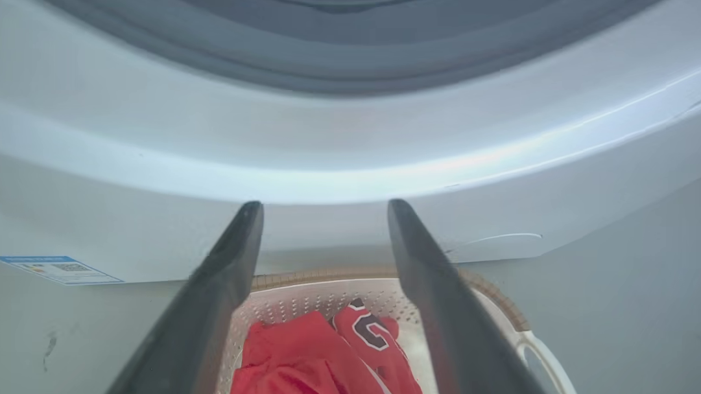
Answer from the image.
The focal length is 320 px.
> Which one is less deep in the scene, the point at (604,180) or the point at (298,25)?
The point at (298,25) is the nearer one.
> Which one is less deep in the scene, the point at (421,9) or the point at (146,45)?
The point at (146,45) is the nearer one.
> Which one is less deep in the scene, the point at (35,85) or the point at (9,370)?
The point at (35,85) is the nearer one.
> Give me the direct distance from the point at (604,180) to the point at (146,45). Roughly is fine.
Just about 28 cm.
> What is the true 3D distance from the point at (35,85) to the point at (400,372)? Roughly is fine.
Roughly 34 cm in a straight line.
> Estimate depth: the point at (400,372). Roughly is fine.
That's 31 cm.
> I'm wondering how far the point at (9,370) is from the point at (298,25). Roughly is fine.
I get 48 cm.
